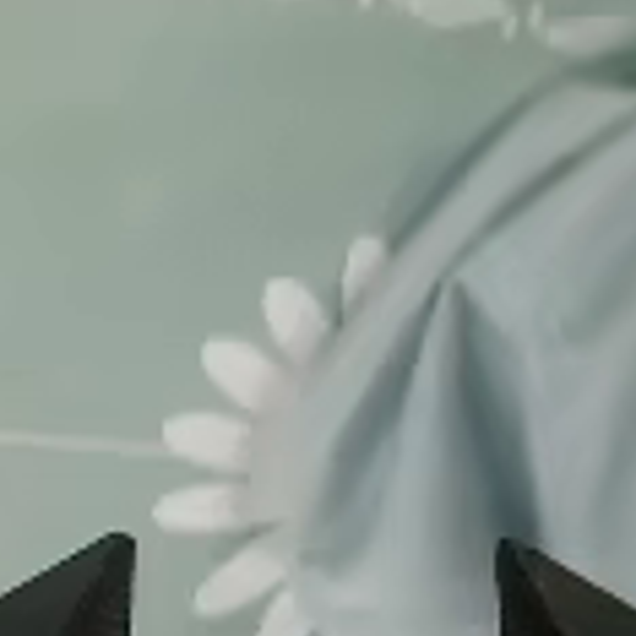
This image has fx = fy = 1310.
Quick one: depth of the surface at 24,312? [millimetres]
283
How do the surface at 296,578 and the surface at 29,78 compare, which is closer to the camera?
surface at 29,78
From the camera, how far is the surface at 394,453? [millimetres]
317
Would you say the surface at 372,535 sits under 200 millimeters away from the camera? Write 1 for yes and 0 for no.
0
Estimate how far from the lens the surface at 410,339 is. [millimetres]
310
